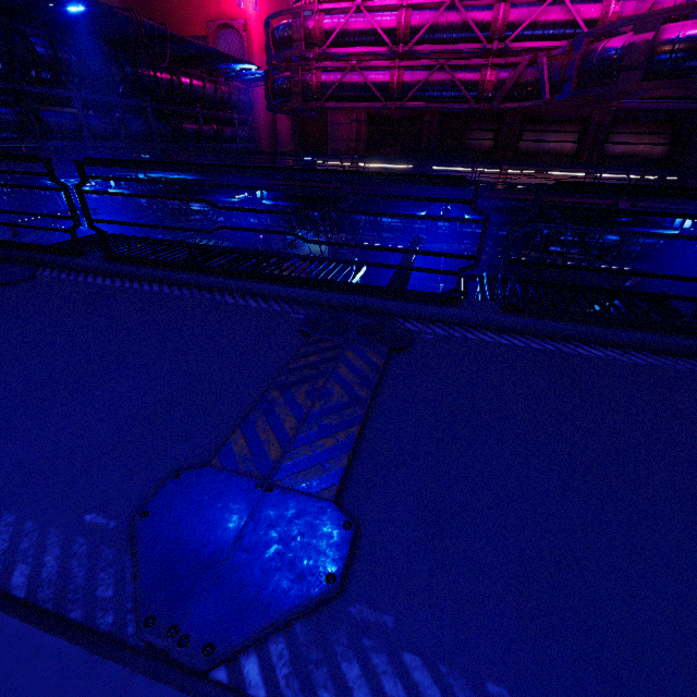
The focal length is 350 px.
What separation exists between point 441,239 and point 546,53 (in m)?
10.2

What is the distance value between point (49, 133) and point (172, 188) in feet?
24.0

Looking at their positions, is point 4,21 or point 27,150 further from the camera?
point 27,150

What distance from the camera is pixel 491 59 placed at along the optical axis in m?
18.4

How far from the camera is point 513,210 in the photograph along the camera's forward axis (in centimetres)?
1333

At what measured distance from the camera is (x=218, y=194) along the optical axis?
49.6 feet

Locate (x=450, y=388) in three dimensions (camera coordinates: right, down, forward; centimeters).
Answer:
(81, 32, 277)

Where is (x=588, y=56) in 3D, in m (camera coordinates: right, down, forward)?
(9.60, -11.69, 13.94)

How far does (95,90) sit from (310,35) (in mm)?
12831

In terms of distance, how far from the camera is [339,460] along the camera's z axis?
2072 millimetres

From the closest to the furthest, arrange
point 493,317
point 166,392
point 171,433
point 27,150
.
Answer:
point 171,433 → point 166,392 → point 493,317 → point 27,150

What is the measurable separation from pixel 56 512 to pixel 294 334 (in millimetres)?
2170

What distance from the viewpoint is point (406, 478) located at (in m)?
2.00

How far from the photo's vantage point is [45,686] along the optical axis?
1101mm

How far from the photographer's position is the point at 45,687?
43.3 inches

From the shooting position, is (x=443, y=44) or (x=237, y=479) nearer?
(x=237, y=479)

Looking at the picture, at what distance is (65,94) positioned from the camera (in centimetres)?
1722

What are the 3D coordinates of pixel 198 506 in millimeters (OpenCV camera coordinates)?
(-765, 809, 1780)

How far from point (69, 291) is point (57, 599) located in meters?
4.00

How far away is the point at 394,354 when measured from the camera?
126 inches

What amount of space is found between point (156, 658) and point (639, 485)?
8.27 feet

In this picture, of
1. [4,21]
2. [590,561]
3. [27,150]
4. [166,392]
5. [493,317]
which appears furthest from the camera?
[27,150]

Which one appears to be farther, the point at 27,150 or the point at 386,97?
the point at 386,97
